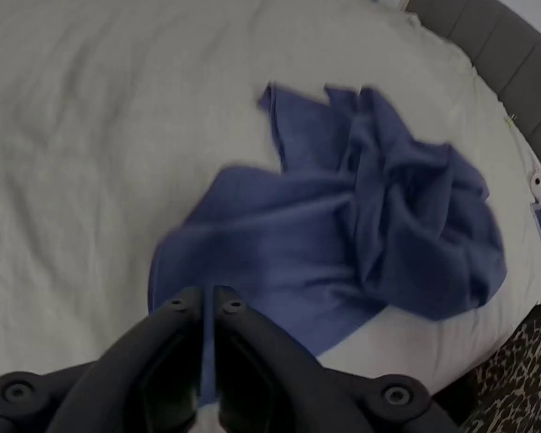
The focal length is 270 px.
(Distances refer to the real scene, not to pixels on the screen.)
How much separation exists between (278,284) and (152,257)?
8.8 centimetres

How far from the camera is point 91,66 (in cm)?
22.0

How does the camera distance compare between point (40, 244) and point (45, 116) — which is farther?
point (45, 116)

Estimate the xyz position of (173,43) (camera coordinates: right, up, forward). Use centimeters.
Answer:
(-12.0, 22.8, 27.8)

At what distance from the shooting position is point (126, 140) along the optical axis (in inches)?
7.83

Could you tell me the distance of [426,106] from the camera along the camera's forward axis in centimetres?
39.6

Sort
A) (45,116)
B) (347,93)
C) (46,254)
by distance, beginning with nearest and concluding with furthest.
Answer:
(46,254)
(45,116)
(347,93)

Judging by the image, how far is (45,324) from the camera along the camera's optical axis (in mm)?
120

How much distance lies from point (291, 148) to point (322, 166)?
0.035 metres

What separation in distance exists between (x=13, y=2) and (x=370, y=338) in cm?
85.5

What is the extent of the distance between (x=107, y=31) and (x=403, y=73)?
1.721ft

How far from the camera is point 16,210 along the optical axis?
5.42 inches

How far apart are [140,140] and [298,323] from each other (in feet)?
0.642

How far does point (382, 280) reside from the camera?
196 millimetres

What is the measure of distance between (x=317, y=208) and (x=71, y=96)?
0.265 metres

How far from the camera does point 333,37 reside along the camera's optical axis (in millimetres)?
419

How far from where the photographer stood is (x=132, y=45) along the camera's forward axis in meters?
0.256

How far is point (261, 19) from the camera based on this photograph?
1.238 feet

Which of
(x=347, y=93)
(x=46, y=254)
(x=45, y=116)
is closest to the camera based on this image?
(x=46, y=254)

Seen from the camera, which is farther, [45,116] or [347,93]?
[347,93]

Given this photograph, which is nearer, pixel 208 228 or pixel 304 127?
pixel 208 228

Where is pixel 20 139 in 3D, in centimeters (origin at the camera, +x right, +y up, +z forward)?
(-22.6, 6.3, 15.8)

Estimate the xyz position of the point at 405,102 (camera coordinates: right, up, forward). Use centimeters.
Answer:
(23.1, 17.1, 37.7)
